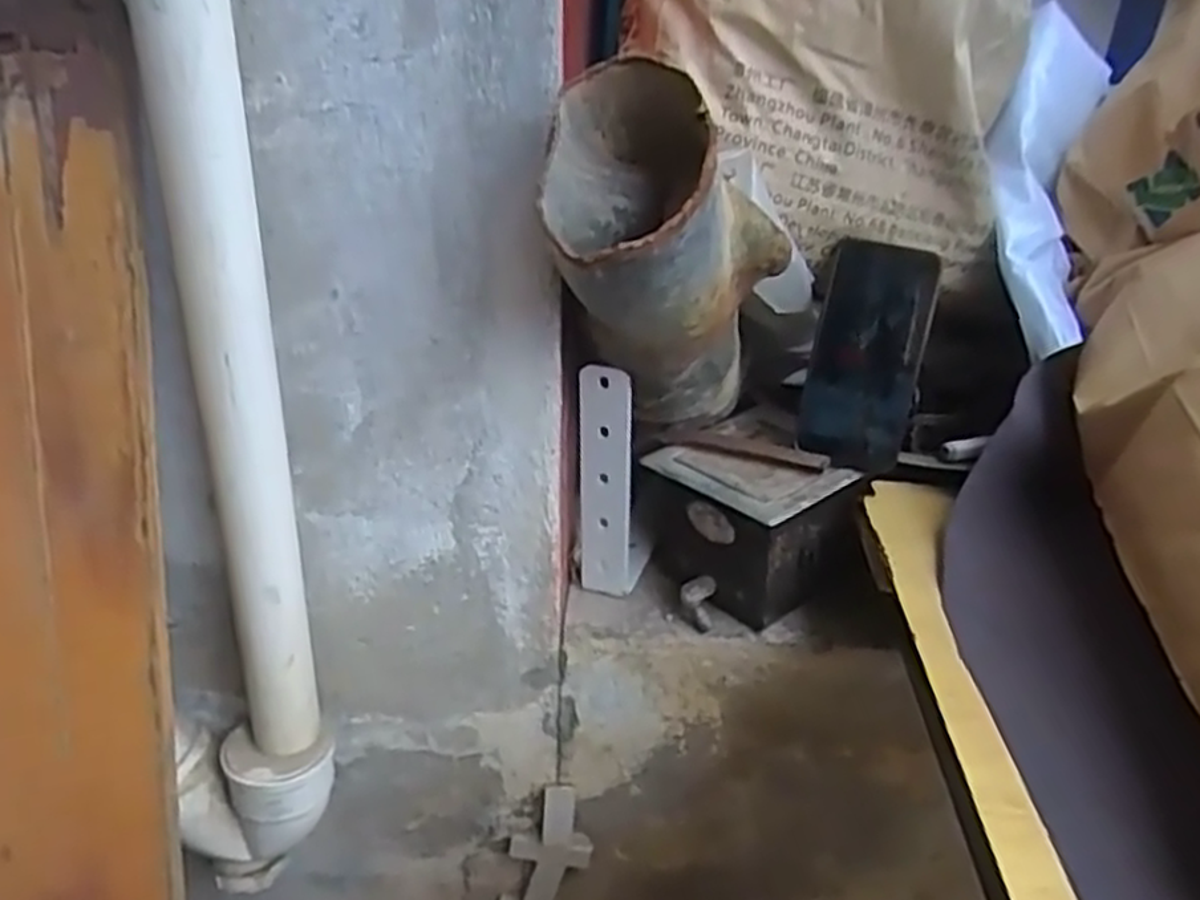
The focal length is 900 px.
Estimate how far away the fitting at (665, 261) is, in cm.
60.2
